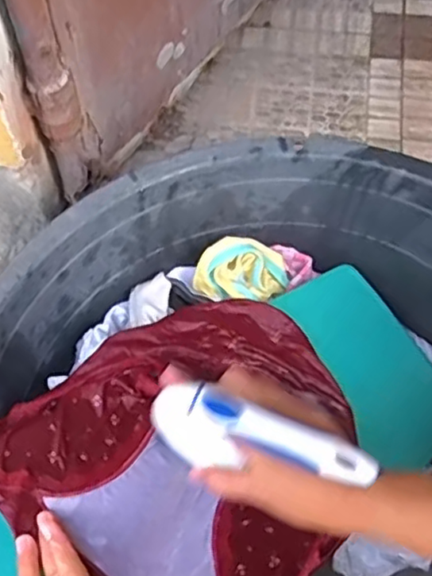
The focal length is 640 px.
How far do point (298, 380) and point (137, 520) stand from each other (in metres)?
0.190

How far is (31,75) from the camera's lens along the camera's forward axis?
602mm

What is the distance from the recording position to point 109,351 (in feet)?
1.827

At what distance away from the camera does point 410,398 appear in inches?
25.89

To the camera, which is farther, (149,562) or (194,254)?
(194,254)

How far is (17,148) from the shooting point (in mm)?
640

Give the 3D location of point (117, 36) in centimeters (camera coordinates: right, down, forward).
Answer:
(-10.6, -26.9, 68.2)

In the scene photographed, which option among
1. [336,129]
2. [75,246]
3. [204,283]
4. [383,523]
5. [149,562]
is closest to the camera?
[383,523]

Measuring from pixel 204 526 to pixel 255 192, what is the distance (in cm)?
31.5

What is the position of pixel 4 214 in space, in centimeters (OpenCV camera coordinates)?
(-25.0, -8.7, 73.5)

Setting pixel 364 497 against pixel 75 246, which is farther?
pixel 75 246

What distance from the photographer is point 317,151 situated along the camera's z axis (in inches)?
23.79

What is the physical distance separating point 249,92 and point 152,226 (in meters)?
0.410

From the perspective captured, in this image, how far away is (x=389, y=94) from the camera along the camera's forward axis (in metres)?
0.937

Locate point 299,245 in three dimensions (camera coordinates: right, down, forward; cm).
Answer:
(8.6, -4.4, 67.9)

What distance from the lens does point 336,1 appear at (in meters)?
1.052

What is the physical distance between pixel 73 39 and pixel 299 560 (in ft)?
1.661

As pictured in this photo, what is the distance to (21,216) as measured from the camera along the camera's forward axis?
0.731m

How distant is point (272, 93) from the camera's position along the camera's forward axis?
0.940 meters

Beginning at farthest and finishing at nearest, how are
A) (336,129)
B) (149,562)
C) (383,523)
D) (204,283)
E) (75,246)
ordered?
1. (336,129)
2. (204,283)
3. (75,246)
4. (149,562)
5. (383,523)

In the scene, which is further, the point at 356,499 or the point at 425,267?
the point at 425,267

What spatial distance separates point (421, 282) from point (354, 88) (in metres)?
0.394

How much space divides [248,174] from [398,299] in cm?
21.0
